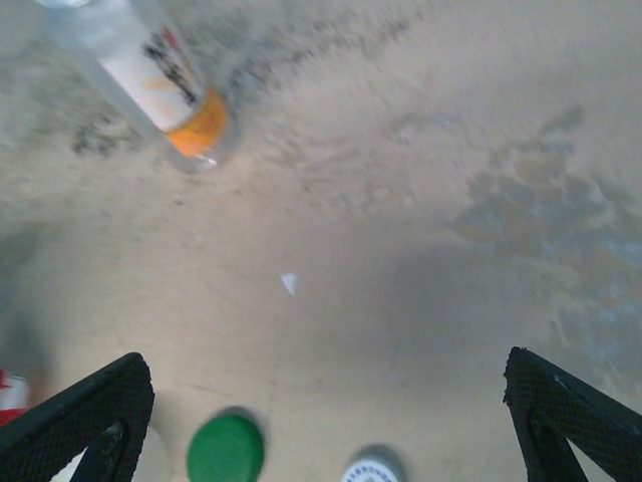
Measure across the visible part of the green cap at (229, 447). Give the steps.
Physical span ≈ 4.0 cm
Endpoints: (189, 447), (264, 447)
Span in pixels = 264 - 189 = 75 px
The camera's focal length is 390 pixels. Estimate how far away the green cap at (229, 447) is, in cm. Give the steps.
Depth = focal length * physical span / span in pixels = 390 * 4.0 / 75 = 20.8 cm
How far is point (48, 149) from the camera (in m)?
0.338
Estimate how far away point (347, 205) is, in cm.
25.5
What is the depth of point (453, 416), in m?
0.195
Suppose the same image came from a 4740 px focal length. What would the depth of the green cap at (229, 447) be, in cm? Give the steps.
Depth = focal length * physical span / span in pixels = 4740 * 4.0 / 75 = 252.8 cm
